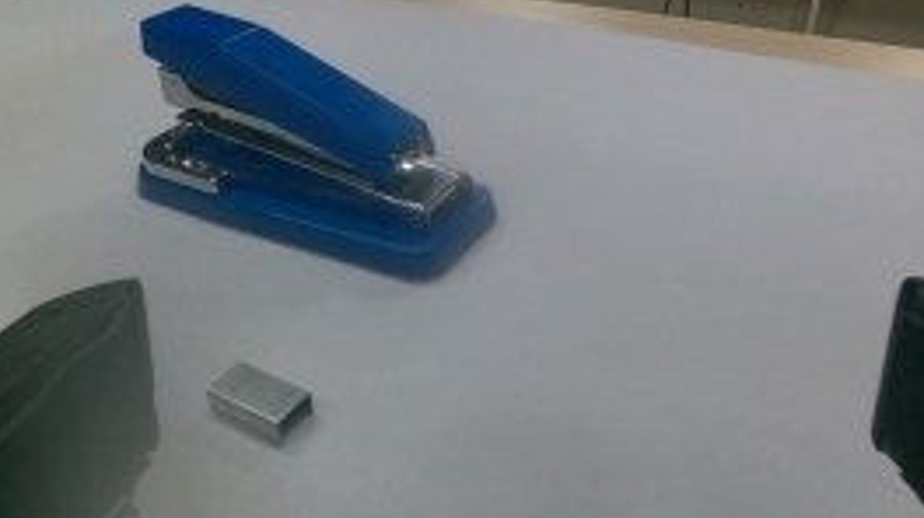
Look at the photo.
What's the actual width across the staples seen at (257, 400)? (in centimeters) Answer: ~1.4 centimeters.
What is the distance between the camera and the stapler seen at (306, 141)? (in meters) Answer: ~0.247 meters.
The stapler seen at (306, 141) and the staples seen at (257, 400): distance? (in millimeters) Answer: ~93 millimeters.
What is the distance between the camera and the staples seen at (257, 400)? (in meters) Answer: ~0.189 meters.
